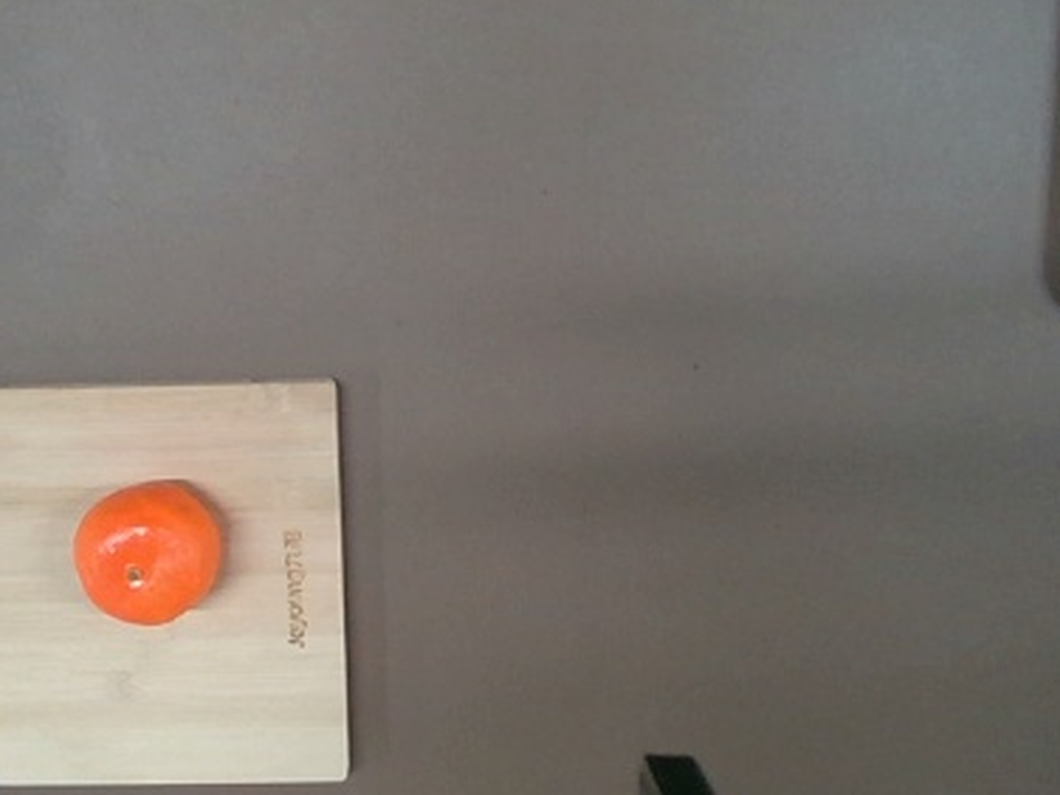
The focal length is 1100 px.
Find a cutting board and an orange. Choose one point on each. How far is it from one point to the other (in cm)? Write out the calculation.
Cutting board: at (224, 697), depth ≈ 63.6 cm
Orange: at (148, 542), depth ≈ 55.9 cm
Gap in the image plane ≈ 10.4 cm
Depth gap = 63.6 − 55.9 = 7.7 cm
Total distance = √(gap in the image plane² + depth gap²) = √(10.4² + 7.7²) = 12.9 cm
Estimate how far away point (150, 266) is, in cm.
59.9
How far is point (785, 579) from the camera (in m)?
0.631
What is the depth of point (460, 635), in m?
0.638
